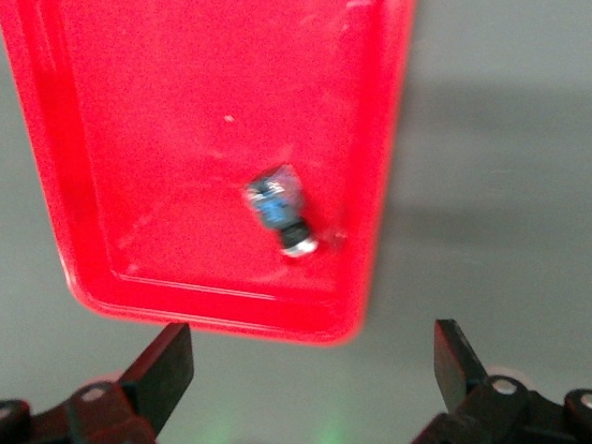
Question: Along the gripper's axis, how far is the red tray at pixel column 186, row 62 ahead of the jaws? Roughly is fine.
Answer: 15 centimetres

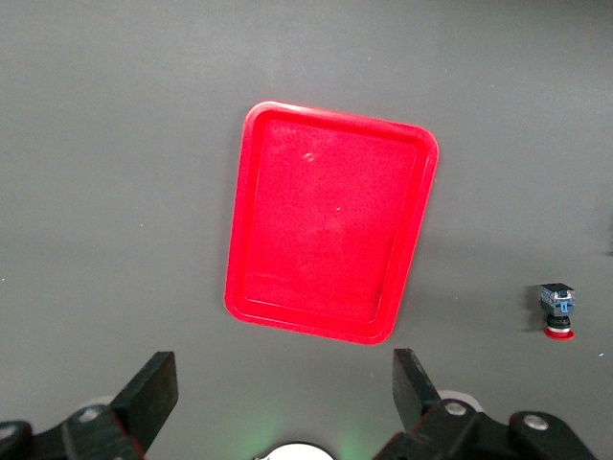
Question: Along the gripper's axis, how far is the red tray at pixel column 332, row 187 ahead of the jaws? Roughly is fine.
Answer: 39 centimetres

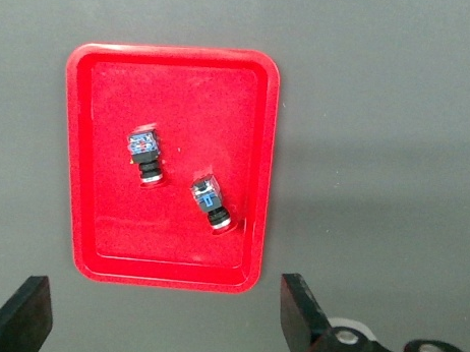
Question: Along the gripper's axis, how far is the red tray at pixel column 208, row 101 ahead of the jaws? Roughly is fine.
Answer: 36 centimetres

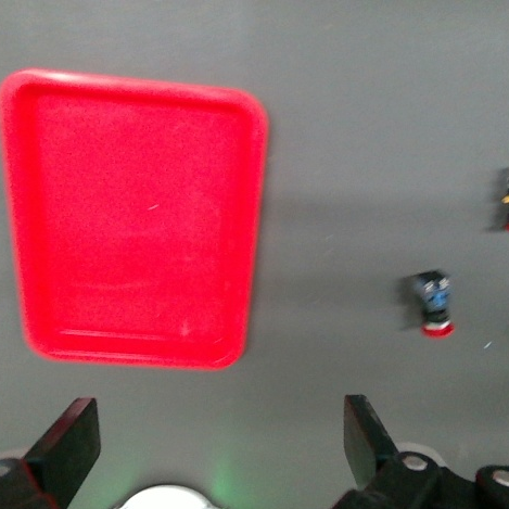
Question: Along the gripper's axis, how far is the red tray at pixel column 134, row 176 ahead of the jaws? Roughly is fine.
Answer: 32 centimetres

